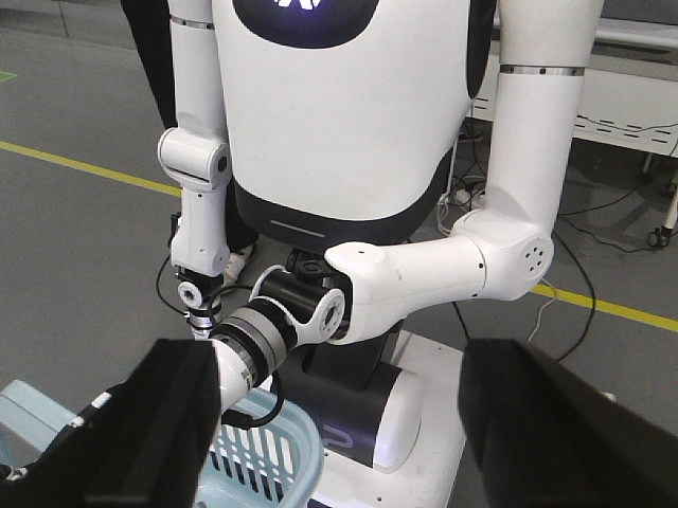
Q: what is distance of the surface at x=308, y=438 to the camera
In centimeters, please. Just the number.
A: 45
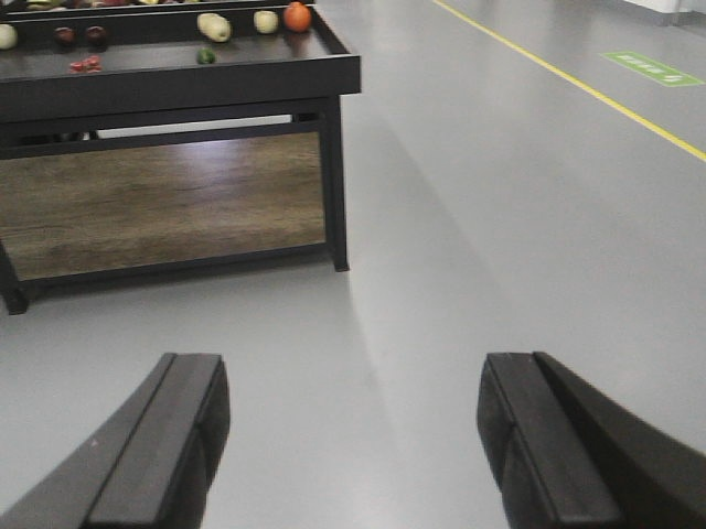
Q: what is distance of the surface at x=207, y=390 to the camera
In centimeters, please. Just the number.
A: 12
